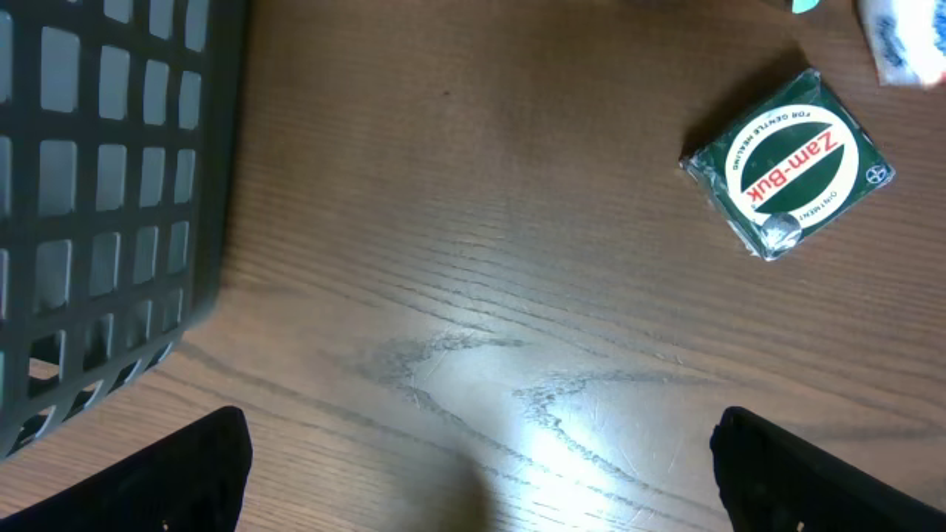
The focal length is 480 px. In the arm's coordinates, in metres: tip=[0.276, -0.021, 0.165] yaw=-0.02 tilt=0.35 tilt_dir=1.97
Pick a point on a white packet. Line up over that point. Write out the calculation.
White packet: pixel (905, 31)
Spot straight below the gripper: (521, 283)
Gap right in the picture ≈ 0.167 m
Gap up in the picture ≈ 0.120 m
Picture right, in the arm's axes = (cos(yaw), sin(yaw)) = (cos(-0.02), sin(-0.02)) = (1.000, -0.020)
Picture up, in the arm's axes = (-sin(yaw), cos(yaw)) = (0.020, 1.000)
Move = gap right * picture right + gap up * picture up = 0.167 * (1.000, -0.020) + 0.120 * (0.020, 1.000) = (0.169, 0.117) m
Target = tip + move = (0.276, -0.021) + (0.169, 0.117) = (0.445, 0.096) m
Distance to move = sqrt(0.169^2 + 0.117^2) = 0.206 m
Lined up already (within 0.02 m)? 0.206 >= 0.02, so no
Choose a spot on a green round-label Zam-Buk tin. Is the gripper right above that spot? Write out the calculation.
Green round-label Zam-Buk tin: pixel (793, 164)
Spot straight below the gripper: (521, 283)
Gap right in the picture ≈ 0.123 m
Gap up in the picture ≈ 0.063 m
Picture right, in the arm's axes = (cos(yaw), sin(yaw)) = (cos(-0.02), sin(-0.02)) = (1.000, -0.020)
Picture up, in the arm's axes = (-sin(yaw), cos(yaw)) = (0.020, 1.000)
Move = gap right * picture right + gap up * picture up = 0.123 * (1.000, -0.020) + 0.063 * (0.020, 1.000) = (0.124, 0.061) m
Target = tip + move = (0.276, -0.021) + (0.124, 0.061) = (0.400, 0.040) m
Distance to move = sqrt(0.124^2 + 0.061^2) = 0.138 m
Lined up (within 0.02 m)? 0.138 >= 0.02, so no
